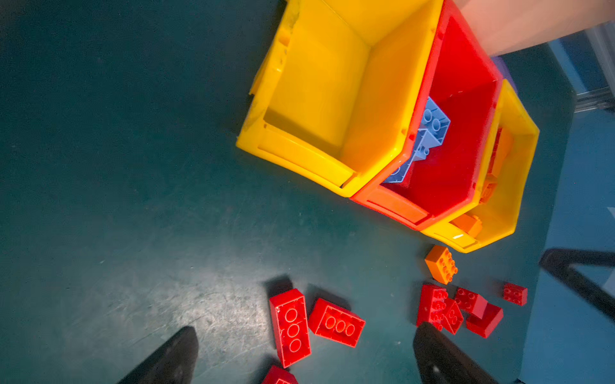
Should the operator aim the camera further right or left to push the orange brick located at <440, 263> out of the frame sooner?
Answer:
Left
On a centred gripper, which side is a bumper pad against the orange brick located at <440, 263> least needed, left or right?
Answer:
Left
